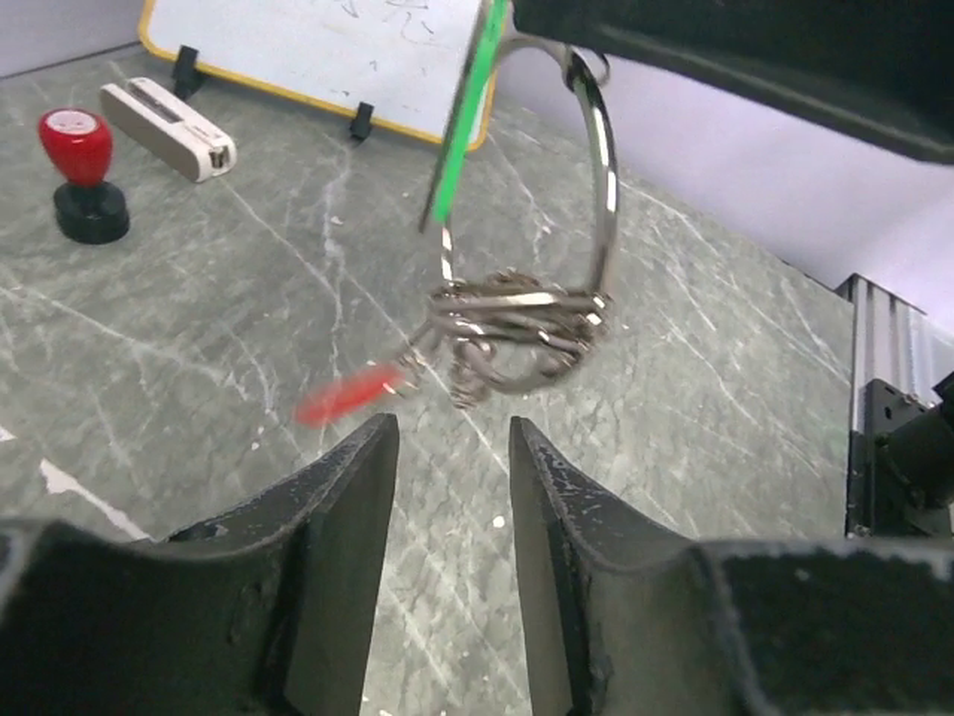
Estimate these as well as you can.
If a caption for this image read 'the white stapler is on the left, the red key at (349,394) is on the right', would the caption contain an error?
No.

With y measured upward from the image's bottom edge, which of the red key at (349,394) or the white stapler comes first when sorting by y ascending?
The red key.

In a top-to-bottom list of what's in the photo, would the white stapler be placed after the red key at (349,394)?
No.

Splitting the image with a vertical line between the white stapler and the red key at (349,394), is the red key at (349,394) in the right or left part?
Right.

